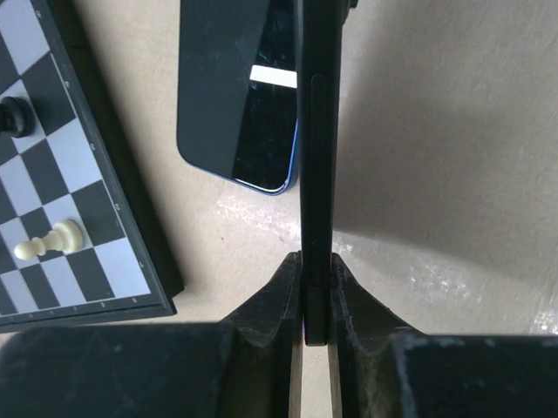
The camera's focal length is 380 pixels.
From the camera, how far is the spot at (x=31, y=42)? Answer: 21.9 cm, roughly.
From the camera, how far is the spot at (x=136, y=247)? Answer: 22.2 cm, roughly.
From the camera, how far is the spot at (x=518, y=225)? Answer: 13.3 cm, roughly.
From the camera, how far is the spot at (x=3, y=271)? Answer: 31.9 cm, roughly.
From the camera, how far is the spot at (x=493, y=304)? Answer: 14.5 cm, roughly.
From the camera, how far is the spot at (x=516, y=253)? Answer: 13.6 cm, roughly.
